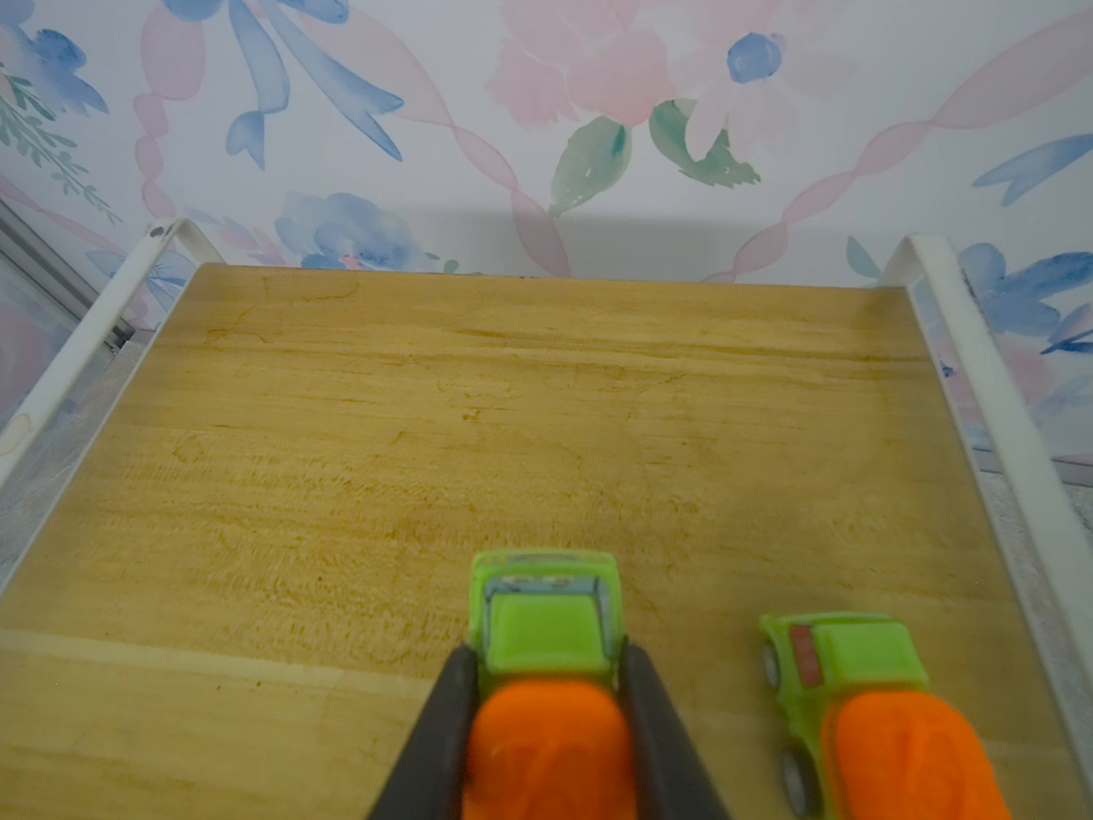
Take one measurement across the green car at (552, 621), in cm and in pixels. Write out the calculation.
True size ≈ 2.7 cm
Edges: (469, 625), (622, 618)
Size in the image = √((622 − 469)² + (625 − 618)²) = 153 px
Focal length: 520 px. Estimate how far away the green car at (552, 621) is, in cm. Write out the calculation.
Distance = focal length × true size ÷ size in the image = 520 × 2.7 ÷ 153 = 9.2 cm
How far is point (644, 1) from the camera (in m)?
0.297
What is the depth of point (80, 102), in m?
0.428
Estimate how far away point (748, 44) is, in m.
0.302
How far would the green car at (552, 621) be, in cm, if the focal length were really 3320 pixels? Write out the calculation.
Distance = focal length × true size ÷ size in the image = 3320 × 2.7 ÷ 153 = 58.6 cm
